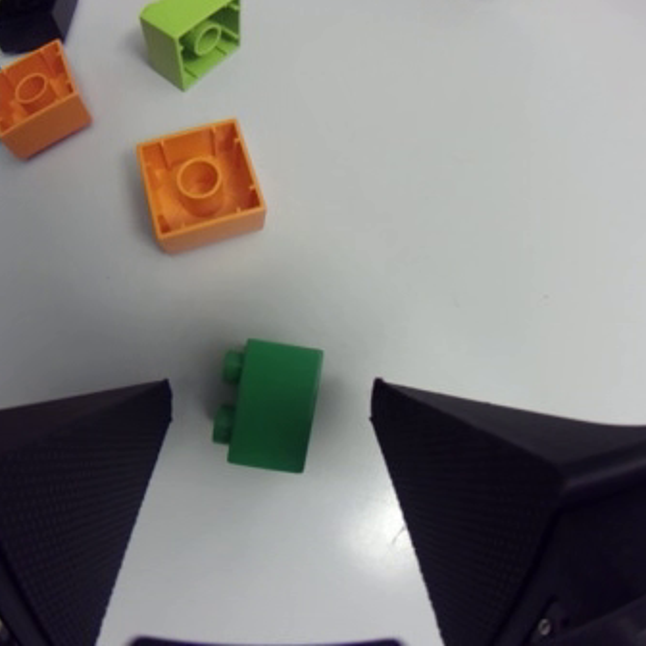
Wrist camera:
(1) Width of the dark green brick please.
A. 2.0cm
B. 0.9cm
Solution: A
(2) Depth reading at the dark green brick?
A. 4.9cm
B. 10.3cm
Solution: B
